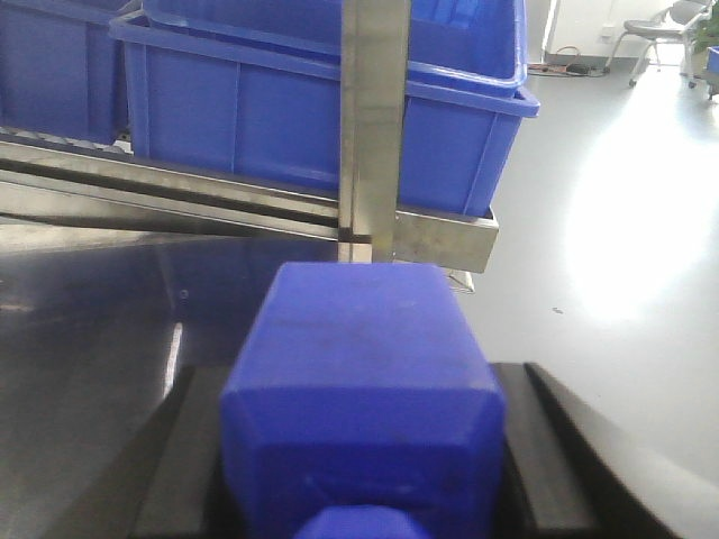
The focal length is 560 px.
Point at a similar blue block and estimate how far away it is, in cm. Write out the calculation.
Position in the image: (363, 399)
Edges: (221, 401), (503, 401)
Size in pixels = 503 − 221 = 282 px
True size ≈ 3.9 cm
Distance from the camera = focal length × true size / size in pixels = 560 × 3.9 / 282 = 7.7 cm
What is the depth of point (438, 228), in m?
0.66
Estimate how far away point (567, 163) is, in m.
2.67
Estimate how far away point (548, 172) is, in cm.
257.8
